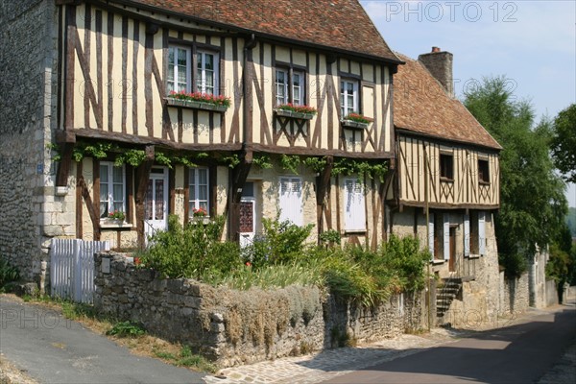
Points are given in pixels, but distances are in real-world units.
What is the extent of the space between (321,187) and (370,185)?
226 centimetres

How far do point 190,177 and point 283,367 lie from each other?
220 inches

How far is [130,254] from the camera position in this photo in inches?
507

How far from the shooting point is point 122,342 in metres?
11.4

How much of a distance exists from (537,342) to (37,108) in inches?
530

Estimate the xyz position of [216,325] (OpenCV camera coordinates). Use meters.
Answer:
(-1.15, 2.15, 10.98)

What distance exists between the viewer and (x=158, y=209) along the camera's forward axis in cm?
1530

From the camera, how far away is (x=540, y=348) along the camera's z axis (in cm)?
1652

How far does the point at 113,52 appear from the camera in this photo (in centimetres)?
1403

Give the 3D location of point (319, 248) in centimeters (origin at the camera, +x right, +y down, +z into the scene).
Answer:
(76, 137, 1672)

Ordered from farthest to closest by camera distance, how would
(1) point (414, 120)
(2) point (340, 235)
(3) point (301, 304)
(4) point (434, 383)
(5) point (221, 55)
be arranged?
(1) point (414, 120) > (2) point (340, 235) > (5) point (221, 55) > (3) point (301, 304) > (4) point (434, 383)

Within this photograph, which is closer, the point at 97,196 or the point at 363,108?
the point at 97,196

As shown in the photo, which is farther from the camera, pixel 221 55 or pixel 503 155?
pixel 503 155

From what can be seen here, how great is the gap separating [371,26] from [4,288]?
12.4 m

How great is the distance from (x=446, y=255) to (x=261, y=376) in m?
14.0

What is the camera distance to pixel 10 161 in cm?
1505

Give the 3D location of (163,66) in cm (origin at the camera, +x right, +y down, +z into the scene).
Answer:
(-268, -271, 1480)

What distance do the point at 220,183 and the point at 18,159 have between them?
4470mm

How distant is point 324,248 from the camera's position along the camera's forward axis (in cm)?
1747

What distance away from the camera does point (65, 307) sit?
12727 mm

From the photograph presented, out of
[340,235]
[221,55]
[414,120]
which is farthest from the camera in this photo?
[414,120]

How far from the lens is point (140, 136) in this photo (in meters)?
14.4

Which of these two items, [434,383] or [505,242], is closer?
[434,383]
